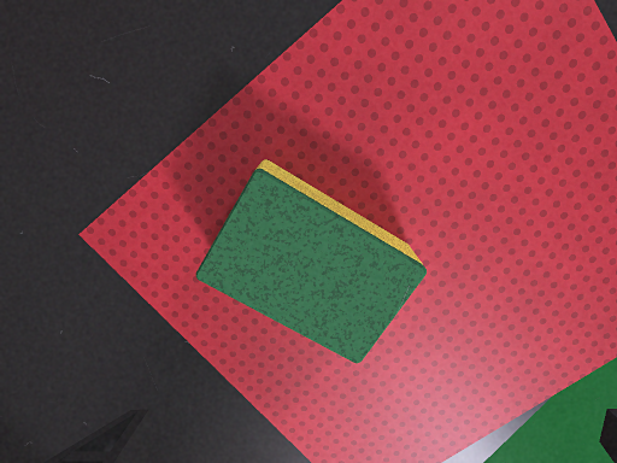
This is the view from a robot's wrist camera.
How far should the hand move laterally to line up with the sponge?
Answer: left by 1.4 centimetres
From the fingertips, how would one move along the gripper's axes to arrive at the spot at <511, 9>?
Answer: right by 8.5 centimetres / up by 10.4 centimetres / forward by 16.8 centimetres
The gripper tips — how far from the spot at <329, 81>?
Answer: approximately 17.9 centimetres
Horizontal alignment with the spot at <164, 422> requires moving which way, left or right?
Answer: left
